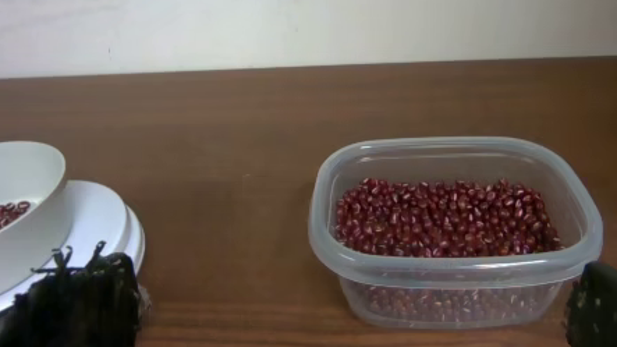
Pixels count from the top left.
Input: what's the side-to-side gap from the fingers to the round white bowl at <10, 172>
Output: 25.0 centimetres left
Input: how far is the round white bowl at <10, 172> in front of gripper along the direction its pointing
Output: 19.8 centimetres
